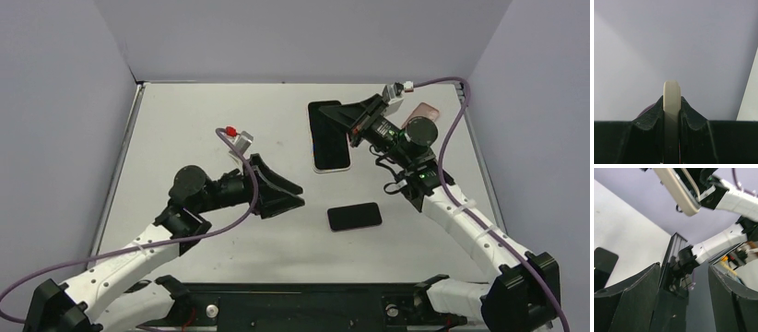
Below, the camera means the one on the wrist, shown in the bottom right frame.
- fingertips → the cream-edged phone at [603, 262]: 14.0 in.
